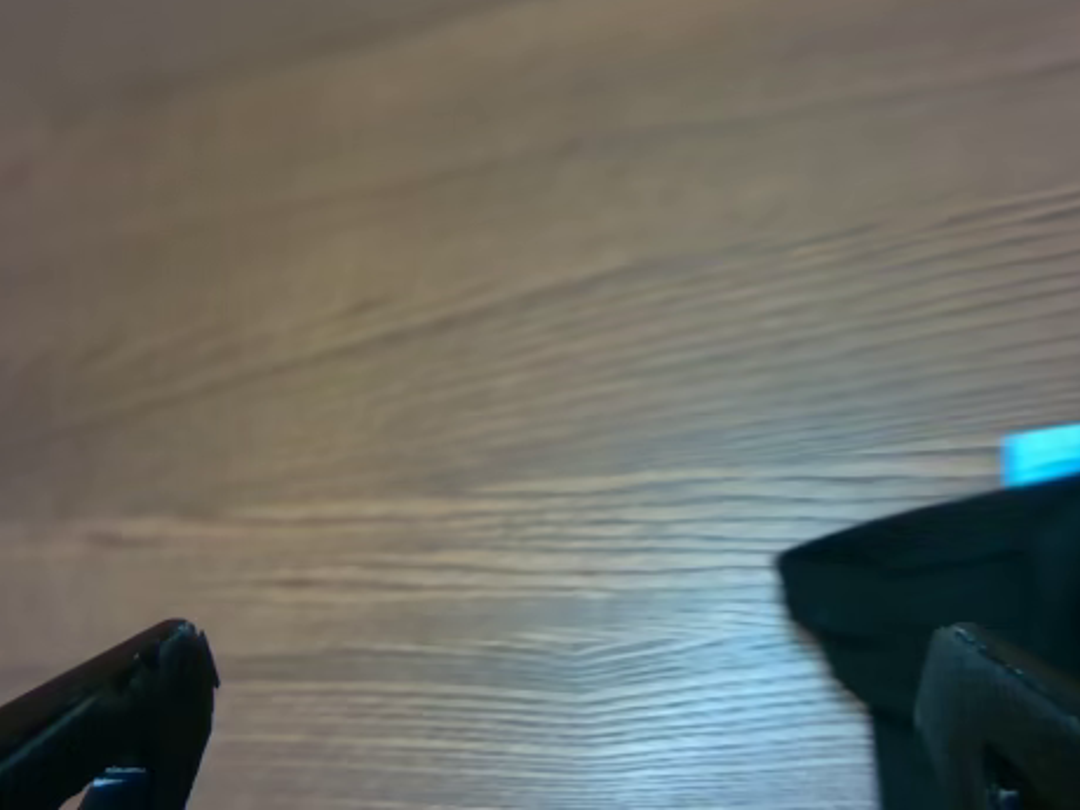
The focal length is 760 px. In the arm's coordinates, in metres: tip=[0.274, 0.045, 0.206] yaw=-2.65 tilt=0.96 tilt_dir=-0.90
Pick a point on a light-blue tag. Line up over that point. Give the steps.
Light-blue tag: pixel (1067, 449)
Going straight down, the gripper lands at: (709, 762)
Gap right in the image ≈ 0.146 m
Gap up in the image ≈ 0.108 m
Image right, in the arm's axes = (cos(yaw), sin(yaw)) = (cos(-2.65), sin(-2.65)) = (-0.882, -0.472)
Image up, in the arm's axes = (-sin(yaw), cos(yaw)) = (0.472, -0.882)
Move = gap right × image right + gap up × image up = 0.146 × (-0.882, -0.472) + 0.108 × (0.472, -0.882) = (-0.078, -0.164) m
Target = tip + move = (0.274, 0.045) + (-0.078, -0.164) = (0.196, -0.119) m
Length of the move = √((-0.078)² + (-0.164)²) = 0.182 m
Already lined up (within 0.02 m)? 0.182 ≥ 0.02, so no
